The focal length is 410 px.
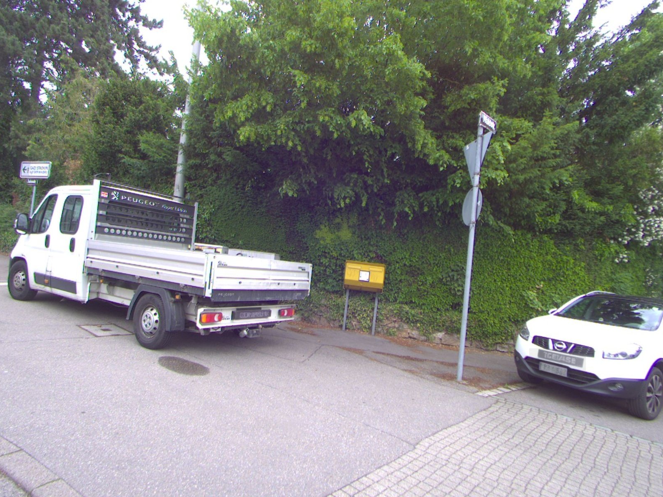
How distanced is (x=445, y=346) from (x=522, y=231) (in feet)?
9.59

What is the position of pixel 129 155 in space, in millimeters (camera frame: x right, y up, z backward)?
(-5188, 2302, -10453)

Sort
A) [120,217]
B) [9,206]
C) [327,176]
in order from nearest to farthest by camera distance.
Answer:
[120,217] < [327,176] < [9,206]

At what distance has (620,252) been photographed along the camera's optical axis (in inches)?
388

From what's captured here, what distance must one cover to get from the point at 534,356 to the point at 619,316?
2.57 m

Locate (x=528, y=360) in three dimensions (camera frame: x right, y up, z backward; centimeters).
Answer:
(292, -162, -610)

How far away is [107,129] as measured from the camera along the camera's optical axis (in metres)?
10.3

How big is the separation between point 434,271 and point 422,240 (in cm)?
71

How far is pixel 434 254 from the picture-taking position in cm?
893

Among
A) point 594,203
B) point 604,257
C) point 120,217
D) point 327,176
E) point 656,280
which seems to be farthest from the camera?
point 656,280

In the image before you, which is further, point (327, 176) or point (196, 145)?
point (196, 145)

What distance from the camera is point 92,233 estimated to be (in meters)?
6.30

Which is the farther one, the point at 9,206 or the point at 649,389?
the point at 9,206

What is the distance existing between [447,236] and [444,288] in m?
1.09

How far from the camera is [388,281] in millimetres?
8996

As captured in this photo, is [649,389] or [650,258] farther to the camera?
[650,258]

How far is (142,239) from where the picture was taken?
7.04 m

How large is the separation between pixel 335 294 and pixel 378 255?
4.17 ft

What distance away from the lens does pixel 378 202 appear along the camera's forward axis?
28.1ft

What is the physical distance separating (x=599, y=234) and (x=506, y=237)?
96.6 inches

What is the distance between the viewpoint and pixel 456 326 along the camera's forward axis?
894cm

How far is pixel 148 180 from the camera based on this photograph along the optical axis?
34.7 feet

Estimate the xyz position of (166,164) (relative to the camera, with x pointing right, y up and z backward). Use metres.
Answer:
(-4.09, 1.99, -10.11)
